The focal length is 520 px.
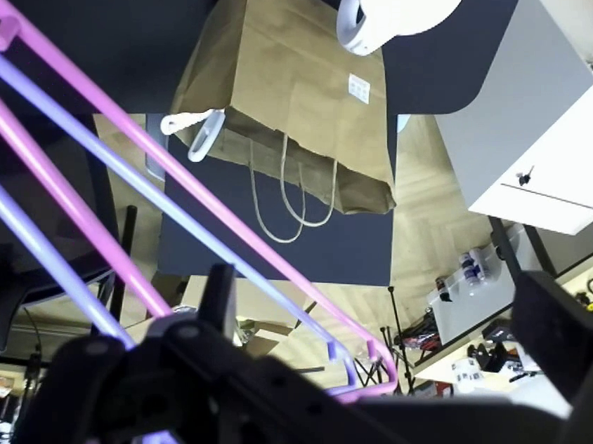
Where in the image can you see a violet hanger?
(3, 202)

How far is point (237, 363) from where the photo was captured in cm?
9.7

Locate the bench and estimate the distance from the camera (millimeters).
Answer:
[129, 29], 780 millimeters

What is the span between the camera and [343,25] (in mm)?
683

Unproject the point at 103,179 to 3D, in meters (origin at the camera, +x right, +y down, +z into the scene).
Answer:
(-0.358, -0.078, 0.944)

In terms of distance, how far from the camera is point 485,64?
2.884 feet

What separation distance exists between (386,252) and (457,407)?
2.991ft

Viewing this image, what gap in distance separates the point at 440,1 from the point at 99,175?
659 mm

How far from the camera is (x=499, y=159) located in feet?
4.653

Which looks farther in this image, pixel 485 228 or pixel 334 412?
pixel 485 228

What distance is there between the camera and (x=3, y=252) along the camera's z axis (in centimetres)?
93.6

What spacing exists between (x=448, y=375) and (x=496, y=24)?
1.578m

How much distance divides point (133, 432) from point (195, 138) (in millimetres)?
531

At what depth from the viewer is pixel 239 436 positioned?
3.77 inches

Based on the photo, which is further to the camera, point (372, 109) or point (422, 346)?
point (422, 346)

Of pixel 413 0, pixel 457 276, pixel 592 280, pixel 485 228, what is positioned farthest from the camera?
pixel 457 276

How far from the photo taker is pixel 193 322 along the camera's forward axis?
0.117m

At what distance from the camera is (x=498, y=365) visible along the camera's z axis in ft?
6.107

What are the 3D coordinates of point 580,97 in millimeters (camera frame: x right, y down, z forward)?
(654, -287, 1215)
